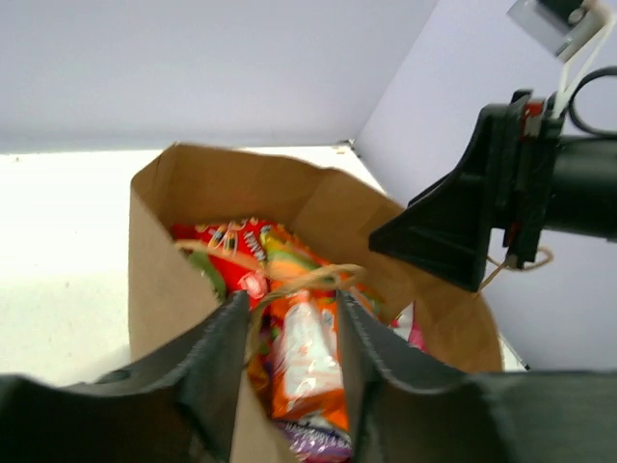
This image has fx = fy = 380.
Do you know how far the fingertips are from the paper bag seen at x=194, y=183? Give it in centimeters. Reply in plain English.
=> Distance from the claw tips to the paper bag is estimated at 16.9 centimetres.
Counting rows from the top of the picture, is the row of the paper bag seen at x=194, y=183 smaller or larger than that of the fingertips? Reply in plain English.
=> The row number is smaller for the paper bag seen at x=194, y=183.
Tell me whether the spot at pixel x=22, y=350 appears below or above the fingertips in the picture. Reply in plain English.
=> The spot at pixel x=22, y=350 appears below the fingertips in the picture.
